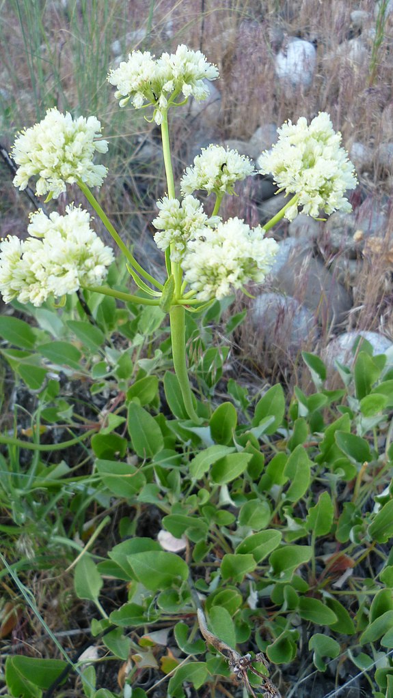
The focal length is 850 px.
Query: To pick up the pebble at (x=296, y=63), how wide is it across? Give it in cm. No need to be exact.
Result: I'd put it at 5cm.
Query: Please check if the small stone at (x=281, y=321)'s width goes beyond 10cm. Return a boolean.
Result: false
